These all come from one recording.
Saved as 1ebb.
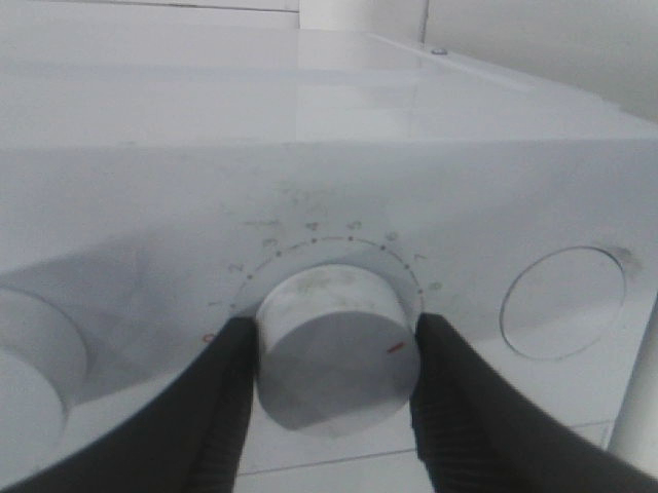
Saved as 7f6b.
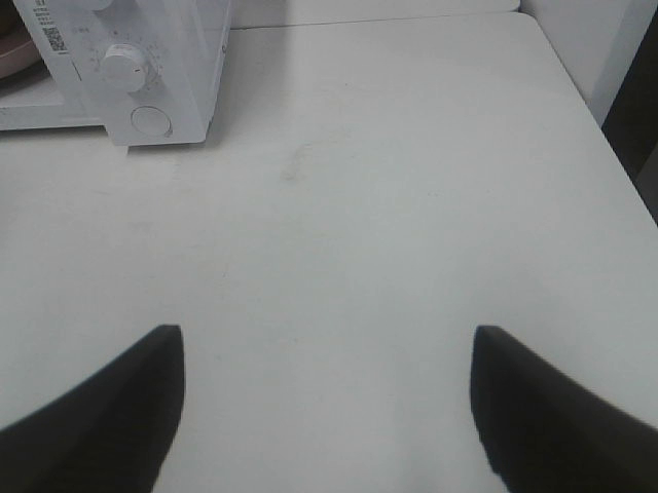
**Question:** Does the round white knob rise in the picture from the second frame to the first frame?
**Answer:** No.

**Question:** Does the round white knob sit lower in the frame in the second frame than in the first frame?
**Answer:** No.

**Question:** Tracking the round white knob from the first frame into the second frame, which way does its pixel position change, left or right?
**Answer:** Left.

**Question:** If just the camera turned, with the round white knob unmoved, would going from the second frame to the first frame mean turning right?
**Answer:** No.

